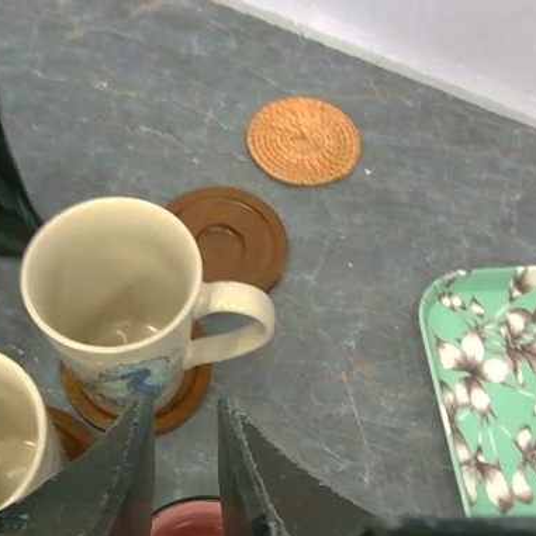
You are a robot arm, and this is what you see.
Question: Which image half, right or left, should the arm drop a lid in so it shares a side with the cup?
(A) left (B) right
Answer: (A)

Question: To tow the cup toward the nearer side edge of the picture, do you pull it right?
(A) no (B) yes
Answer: (A)

